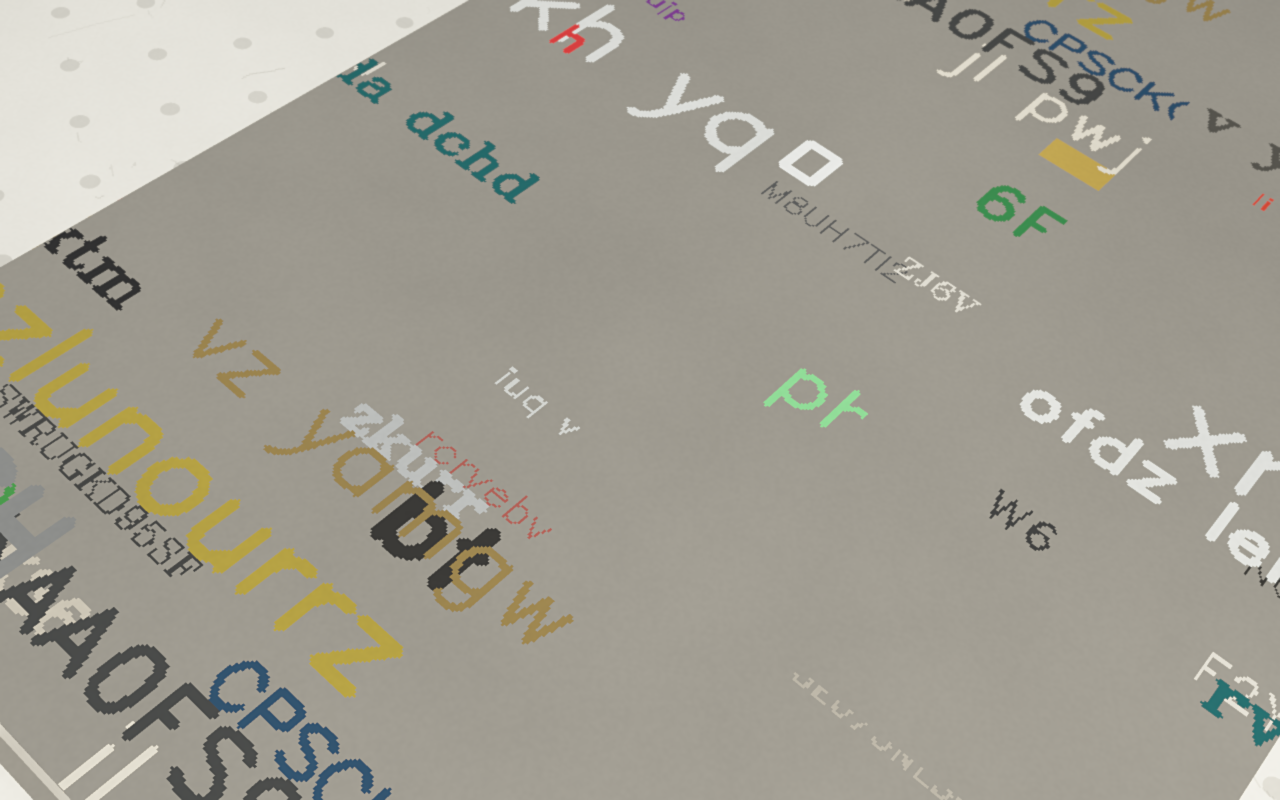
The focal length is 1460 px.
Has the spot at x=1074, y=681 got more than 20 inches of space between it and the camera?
no

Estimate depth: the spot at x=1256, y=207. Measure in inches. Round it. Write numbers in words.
nine inches

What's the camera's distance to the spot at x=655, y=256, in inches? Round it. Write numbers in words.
eight inches

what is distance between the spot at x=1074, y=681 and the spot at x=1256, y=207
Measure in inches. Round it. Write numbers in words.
four inches

